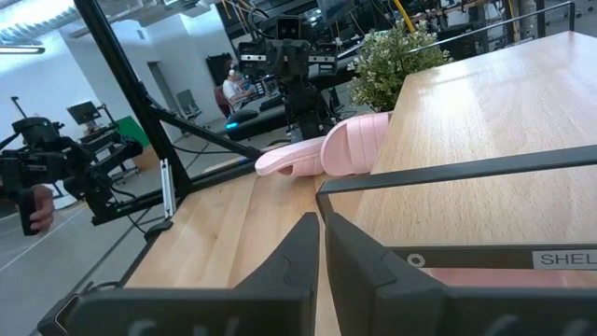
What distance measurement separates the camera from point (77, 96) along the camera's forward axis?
5.230 meters

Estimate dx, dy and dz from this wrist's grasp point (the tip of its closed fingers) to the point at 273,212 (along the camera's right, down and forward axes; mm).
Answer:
(-49, 54, 430)

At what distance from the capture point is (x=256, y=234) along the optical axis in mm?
488

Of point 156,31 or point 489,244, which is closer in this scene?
point 489,244

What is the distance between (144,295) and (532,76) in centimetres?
34.8

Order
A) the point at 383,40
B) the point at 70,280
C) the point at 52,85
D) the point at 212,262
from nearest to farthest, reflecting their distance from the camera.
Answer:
the point at 212,262, the point at 383,40, the point at 70,280, the point at 52,85

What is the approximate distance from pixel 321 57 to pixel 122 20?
5791 mm

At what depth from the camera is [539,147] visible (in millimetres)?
167

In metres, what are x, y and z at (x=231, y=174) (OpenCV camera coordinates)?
(-0.165, 0.007, 0.790)

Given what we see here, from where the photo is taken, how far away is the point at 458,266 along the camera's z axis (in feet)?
0.421

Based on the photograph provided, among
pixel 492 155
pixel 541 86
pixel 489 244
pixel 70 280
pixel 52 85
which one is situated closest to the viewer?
pixel 489 244

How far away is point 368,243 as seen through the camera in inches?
3.12

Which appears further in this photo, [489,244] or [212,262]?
[212,262]

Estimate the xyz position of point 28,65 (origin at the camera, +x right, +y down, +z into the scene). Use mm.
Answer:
(-4333, -1714, 4871)

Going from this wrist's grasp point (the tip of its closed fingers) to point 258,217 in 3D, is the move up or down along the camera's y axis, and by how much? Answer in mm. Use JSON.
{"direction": "down", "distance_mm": 64}

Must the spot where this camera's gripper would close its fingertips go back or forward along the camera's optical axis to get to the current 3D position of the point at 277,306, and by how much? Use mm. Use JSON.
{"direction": "back", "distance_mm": 74}

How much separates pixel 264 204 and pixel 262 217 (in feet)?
0.144

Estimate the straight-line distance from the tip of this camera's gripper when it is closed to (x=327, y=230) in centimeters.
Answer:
1.7

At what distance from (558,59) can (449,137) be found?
18.1 cm

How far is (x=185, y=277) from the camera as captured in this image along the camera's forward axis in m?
0.449

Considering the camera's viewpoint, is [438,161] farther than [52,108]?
No

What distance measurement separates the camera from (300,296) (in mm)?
35

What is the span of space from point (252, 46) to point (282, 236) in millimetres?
355

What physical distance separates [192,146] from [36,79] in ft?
19.324

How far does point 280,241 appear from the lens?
1.471 feet

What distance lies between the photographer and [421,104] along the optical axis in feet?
1.015

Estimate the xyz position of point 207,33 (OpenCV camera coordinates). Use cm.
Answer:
(-150.3, -236.2, 515.6)
